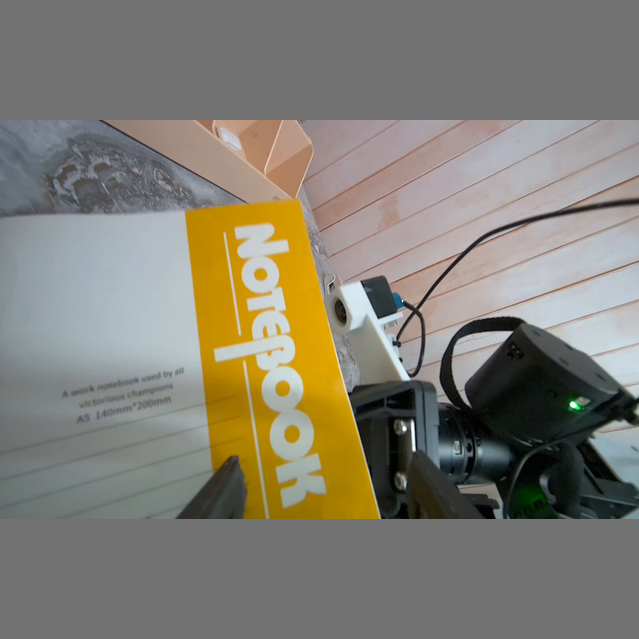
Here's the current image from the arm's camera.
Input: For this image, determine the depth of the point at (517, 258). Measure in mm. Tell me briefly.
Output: 522 mm, roughly.
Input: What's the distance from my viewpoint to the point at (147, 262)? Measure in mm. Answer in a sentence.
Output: I'd say 112 mm.
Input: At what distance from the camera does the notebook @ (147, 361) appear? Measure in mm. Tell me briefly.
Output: 100 mm from the camera.
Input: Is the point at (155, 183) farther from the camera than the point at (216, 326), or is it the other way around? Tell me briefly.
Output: Probably the point at (155, 183).
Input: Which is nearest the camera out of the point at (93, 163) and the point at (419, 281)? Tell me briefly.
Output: The point at (93, 163), by the look of it.
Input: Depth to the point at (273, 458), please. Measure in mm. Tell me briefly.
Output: Roughly 92 mm from the viewpoint.
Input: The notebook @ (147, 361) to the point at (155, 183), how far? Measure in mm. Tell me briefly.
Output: approx 170 mm
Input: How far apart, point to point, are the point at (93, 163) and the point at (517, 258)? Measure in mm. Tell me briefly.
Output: About 665 mm, straight-line.
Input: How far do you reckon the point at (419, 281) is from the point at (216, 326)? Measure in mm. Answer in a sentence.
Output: I'd say 564 mm.
